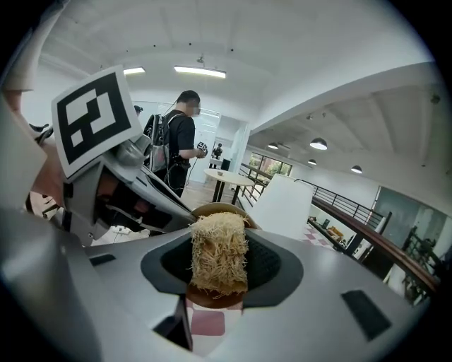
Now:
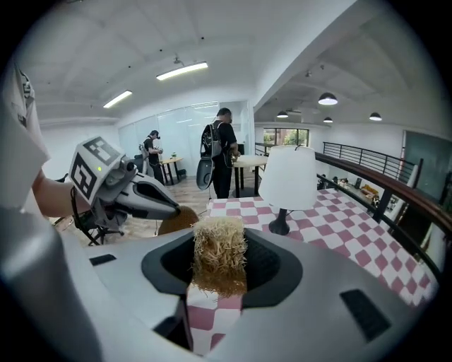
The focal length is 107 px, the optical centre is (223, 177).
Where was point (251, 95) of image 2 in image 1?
[252, 119]
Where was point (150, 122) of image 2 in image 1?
[150, 107]
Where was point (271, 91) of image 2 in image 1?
[272, 122]
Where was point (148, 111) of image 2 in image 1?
[151, 96]
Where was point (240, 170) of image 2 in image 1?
[221, 184]
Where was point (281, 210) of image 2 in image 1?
hidden
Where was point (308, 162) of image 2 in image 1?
[307, 198]
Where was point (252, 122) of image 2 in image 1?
[245, 144]
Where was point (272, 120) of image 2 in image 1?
[263, 148]
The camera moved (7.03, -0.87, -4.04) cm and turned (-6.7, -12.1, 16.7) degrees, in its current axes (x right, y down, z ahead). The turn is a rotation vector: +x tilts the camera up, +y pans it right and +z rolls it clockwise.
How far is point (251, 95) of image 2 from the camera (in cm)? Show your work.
Match in image 1: (252, 119)
Lens distortion: too large to triangulate
Depth by eye ~ 269.0 cm
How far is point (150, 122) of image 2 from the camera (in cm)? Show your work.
Match in image 1: (150, 107)
Lens distortion: too large to triangulate
Depth by eye ~ 319.9 cm
